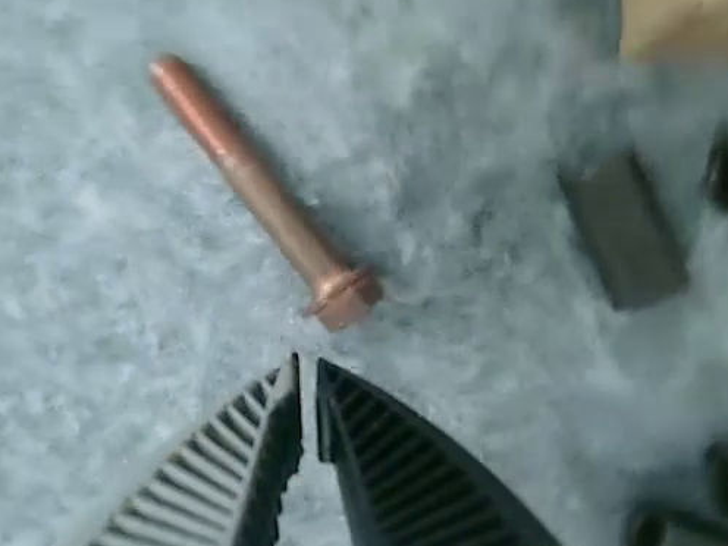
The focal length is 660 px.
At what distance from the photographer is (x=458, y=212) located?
0.503 ft

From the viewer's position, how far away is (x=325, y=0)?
154 mm

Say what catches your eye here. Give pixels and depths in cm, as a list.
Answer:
- copper-coloured flanged metal bolt (261, 191): 15.1 cm
- grey carpet (38, 282): 16.2 cm

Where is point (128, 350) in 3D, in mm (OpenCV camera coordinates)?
(-57, 19, 162)

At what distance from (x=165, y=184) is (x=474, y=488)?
105 millimetres

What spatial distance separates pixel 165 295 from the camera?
160 millimetres

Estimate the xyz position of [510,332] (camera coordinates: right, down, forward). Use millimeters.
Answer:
(34, 14, 153)

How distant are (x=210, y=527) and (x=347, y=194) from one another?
89mm

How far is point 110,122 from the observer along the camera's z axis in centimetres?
15.9

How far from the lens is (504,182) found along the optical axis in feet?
0.50

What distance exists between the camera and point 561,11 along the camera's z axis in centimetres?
15.0

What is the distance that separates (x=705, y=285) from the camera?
0.488ft

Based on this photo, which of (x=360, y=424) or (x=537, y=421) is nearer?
(x=360, y=424)

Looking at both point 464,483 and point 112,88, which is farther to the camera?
point 112,88

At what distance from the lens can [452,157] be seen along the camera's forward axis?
153 millimetres

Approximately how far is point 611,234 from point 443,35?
0.06 m

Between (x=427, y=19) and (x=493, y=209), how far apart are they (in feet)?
0.15
